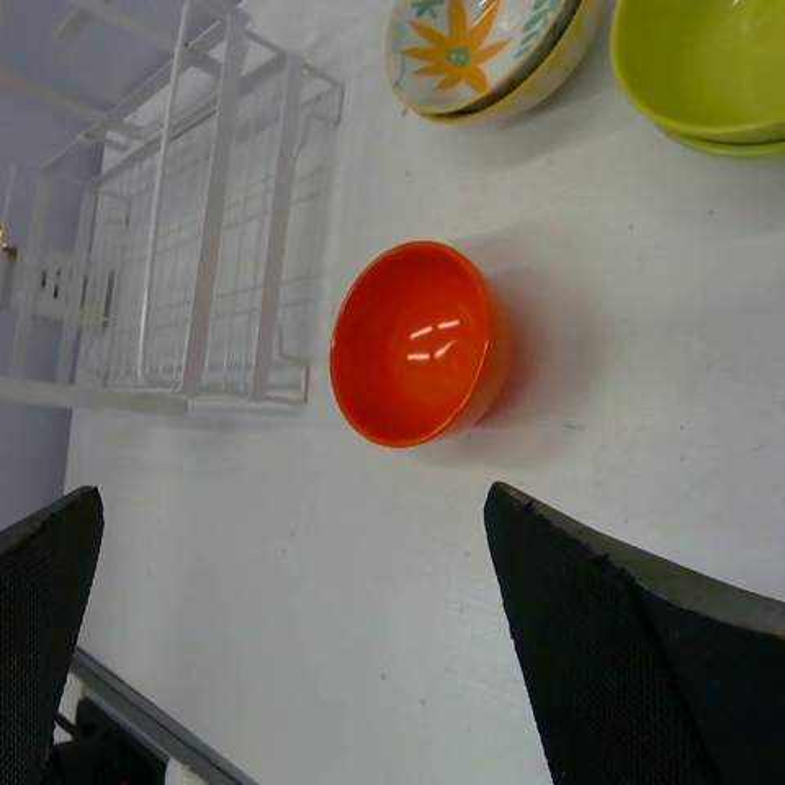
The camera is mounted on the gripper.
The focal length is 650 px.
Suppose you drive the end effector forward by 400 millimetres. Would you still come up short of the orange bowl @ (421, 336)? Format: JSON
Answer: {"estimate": false}
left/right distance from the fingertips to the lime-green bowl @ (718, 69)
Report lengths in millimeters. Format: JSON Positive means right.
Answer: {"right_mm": 172}
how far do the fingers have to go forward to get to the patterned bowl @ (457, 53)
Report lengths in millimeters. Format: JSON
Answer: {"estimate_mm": 315}
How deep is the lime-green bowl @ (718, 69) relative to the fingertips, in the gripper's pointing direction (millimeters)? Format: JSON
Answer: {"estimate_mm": 189}
